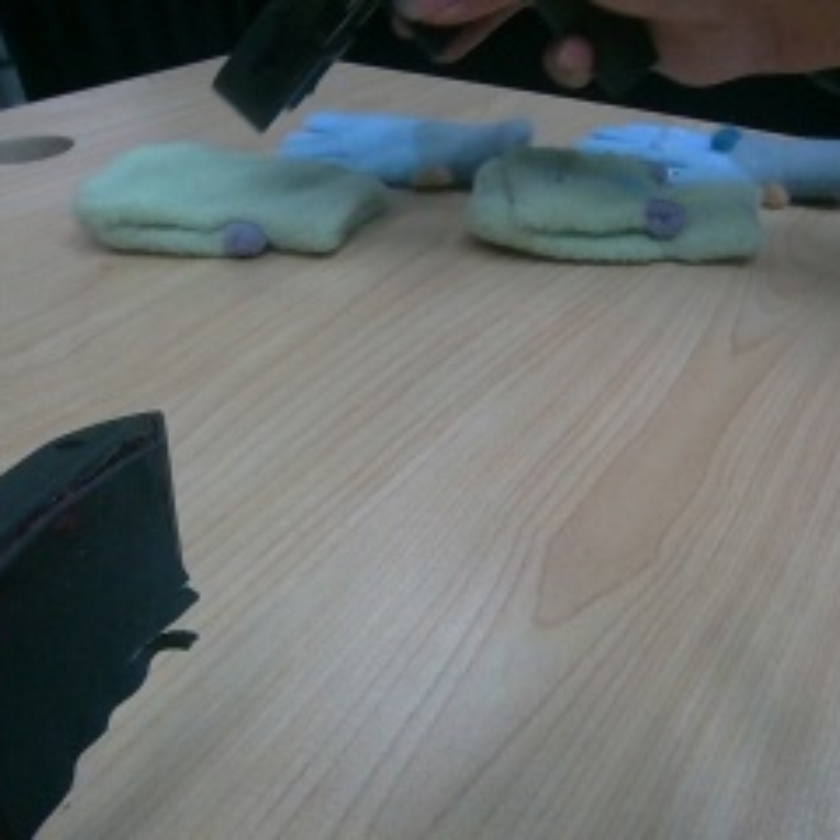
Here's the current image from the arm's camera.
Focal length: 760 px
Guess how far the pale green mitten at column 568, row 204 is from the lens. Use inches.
11.1 in
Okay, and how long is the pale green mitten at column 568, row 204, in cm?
11.1 cm
